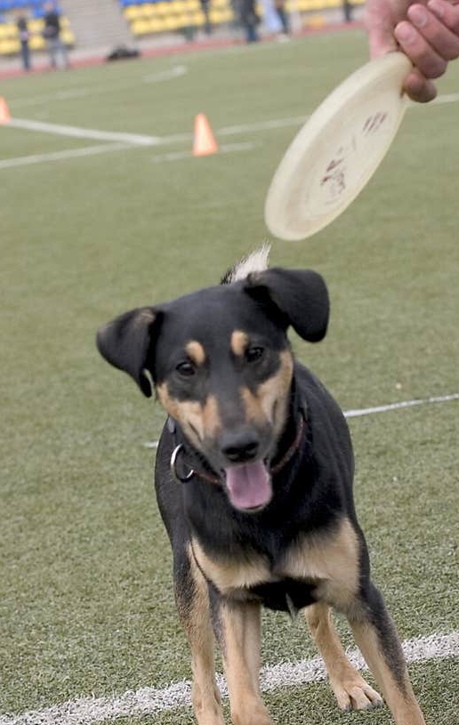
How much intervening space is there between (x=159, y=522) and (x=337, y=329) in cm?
244

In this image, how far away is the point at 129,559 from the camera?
4468 mm

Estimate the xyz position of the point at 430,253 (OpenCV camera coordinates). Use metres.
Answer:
(1.18, -0.64, 8.44)

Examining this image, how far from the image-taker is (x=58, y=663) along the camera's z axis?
377 centimetres

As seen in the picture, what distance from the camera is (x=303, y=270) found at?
312cm

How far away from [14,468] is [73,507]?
0.61m

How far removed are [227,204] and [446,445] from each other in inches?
259

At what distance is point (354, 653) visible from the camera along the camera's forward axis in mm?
3733

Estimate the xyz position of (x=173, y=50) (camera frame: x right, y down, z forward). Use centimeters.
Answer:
(-178, -986, 4598)

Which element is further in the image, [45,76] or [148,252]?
[45,76]

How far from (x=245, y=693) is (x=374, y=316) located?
4312 mm

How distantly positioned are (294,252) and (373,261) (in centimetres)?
82

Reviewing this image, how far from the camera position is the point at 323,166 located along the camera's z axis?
110 inches

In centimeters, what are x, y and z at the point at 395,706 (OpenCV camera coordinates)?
(34, 71, 292)

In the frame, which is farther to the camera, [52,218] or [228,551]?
[52,218]

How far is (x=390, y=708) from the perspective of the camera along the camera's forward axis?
298cm

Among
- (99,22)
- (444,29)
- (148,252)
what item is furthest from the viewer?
(99,22)

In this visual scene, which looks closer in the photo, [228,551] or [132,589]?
[228,551]

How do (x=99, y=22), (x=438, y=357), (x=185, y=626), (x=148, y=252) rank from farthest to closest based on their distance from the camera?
(x=99, y=22)
(x=148, y=252)
(x=438, y=357)
(x=185, y=626)

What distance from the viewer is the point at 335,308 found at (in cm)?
746

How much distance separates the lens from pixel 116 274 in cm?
926

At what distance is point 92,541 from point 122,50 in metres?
39.9

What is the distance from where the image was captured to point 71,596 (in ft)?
13.9
